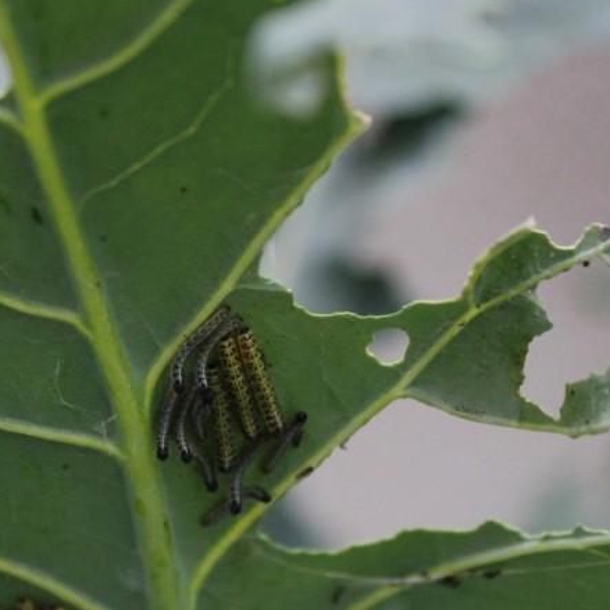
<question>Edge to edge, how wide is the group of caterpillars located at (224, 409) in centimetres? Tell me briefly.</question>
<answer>I'd estimate 3.5cm.</answer>
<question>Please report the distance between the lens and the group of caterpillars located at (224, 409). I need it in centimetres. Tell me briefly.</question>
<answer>Close to 45.8cm.</answer>
